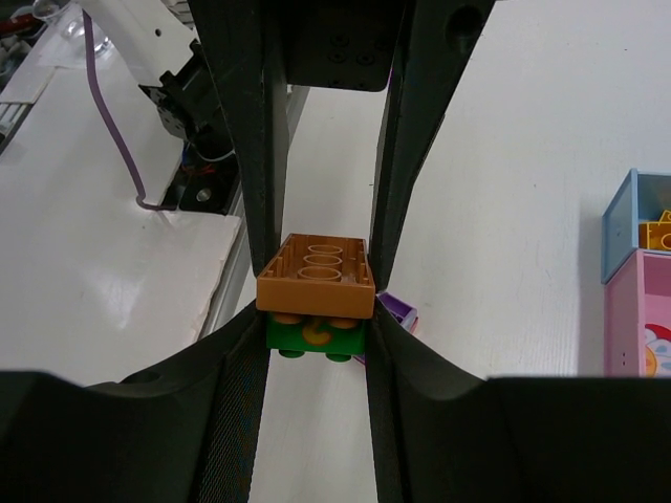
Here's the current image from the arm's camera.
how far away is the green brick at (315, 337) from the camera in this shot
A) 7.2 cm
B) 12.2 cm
B
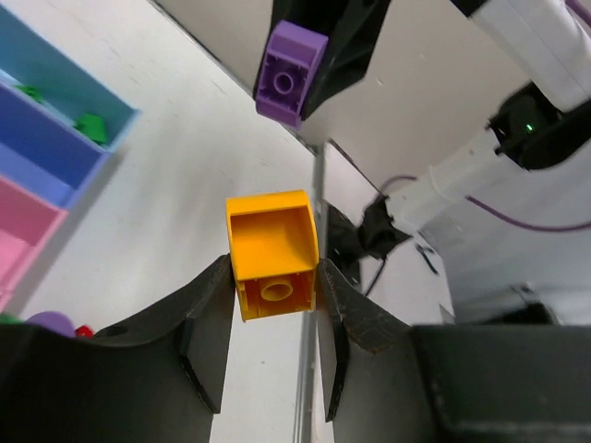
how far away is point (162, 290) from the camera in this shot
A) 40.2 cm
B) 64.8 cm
A
